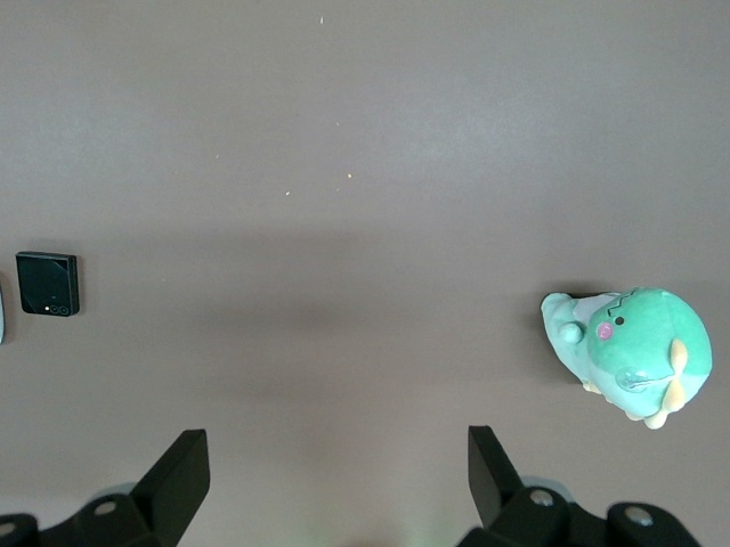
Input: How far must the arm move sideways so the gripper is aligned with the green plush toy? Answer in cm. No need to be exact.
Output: right by 26
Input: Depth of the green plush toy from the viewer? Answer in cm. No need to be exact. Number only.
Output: 40
